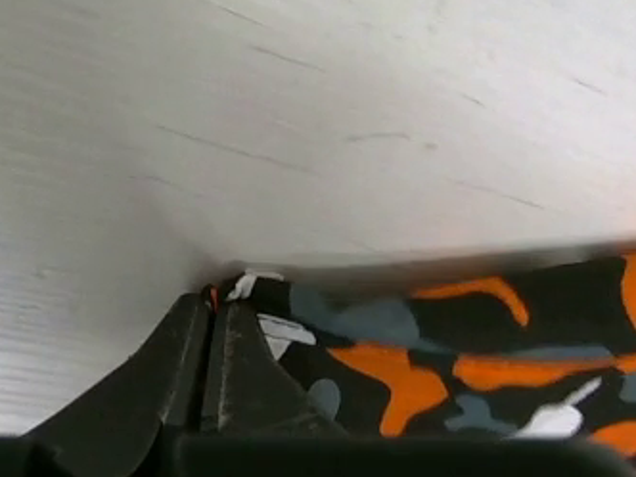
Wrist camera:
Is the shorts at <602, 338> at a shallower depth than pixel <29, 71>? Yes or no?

No.

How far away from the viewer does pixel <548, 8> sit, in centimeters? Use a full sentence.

In camera coordinates, pixel <548, 8> has a depth of 11.6 cm.

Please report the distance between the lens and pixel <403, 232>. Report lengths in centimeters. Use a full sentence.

The z-distance from the camera to pixel <403, 232> is 14.5 cm.

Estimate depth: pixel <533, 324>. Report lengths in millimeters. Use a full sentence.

The z-distance from the camera to pixel <533, 324> is 159 mm.

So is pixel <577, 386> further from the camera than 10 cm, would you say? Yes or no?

Yes.

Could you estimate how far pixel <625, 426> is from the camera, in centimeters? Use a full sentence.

Pixel <625, 426> has a depth from the camera of 18.5 cm.

